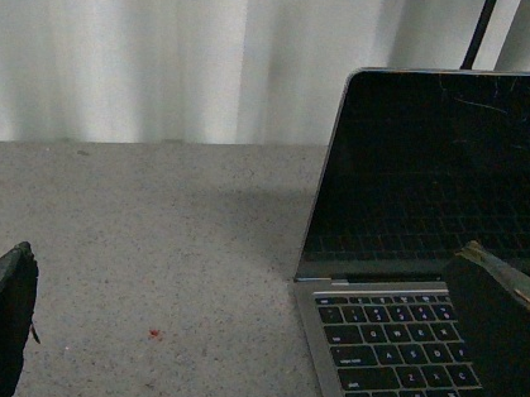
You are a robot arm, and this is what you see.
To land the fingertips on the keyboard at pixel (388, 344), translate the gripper 0.135 meters right, 0.241 meters down and 0.177 meters forward.
